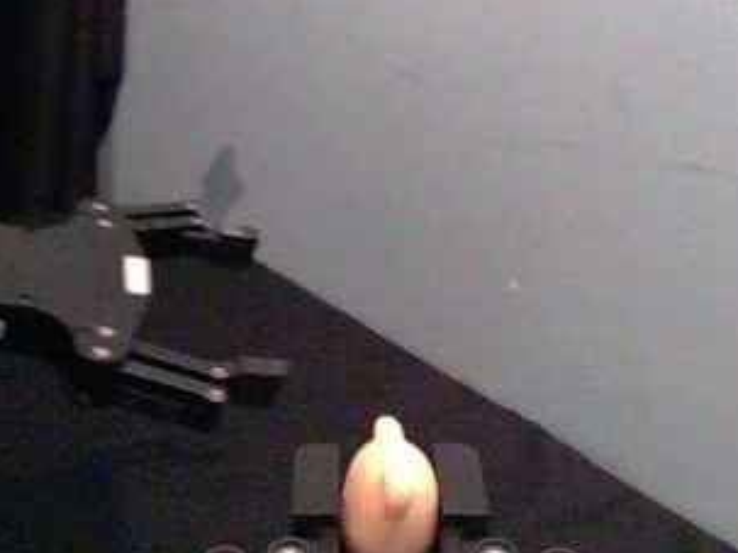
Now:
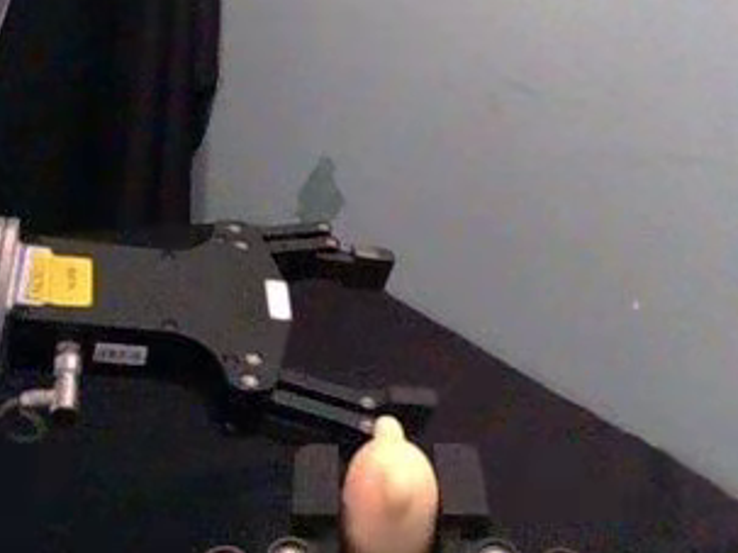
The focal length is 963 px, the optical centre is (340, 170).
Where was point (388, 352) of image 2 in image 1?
[279, 332]
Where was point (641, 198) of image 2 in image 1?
[518, 181]
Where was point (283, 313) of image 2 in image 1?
[141, 288]
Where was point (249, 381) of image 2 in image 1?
[101, 352]
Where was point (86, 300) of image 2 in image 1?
out of view
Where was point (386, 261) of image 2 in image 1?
[250, 239]
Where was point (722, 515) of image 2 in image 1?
[585, 483]
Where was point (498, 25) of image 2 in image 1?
[387, 13]
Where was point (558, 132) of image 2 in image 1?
[443, 118]
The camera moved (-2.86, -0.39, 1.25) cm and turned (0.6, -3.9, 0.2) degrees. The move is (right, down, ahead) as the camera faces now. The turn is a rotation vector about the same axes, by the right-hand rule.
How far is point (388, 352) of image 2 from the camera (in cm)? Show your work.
In image 1: (279, 332)
Lens distortion: small
With the camera's turn undone = (279, 332) rotated by (-0.6, 3.9, -0.2) degrees = (345, 342)
Disparity in x = 345 - 388 = -43 px
Pixels from centre = 345 - 340 = 5 px
Depth = (focal length * move right - pixels from centre * move ahead) / disparity = (963 * (-2.86) - 5 * 1.25) / (-43) = (-2754.18 - 6.25) / (-43) = -2760.43 / (-43) = 64.2 cm
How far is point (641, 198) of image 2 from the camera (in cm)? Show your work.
In image 1: (518, 181)
Lens distortion: small
With the camera's turn undone = (518, 181) rotated by (-0.6, 3.9, -0.2) degrees = (587, 191)
Disparity in x = 587 - 641 = -54 px
Pixels from centre = 587 - 340 = 247 px
Depth = (focal length * move right - pixels from centre * move ahead) / disparity = (963 * (-2.86) - 247 * 1.25) / (-54) = (-2754.18 - 308.75) / (-54) = -3062.93 / (-54) = 56.7 cm
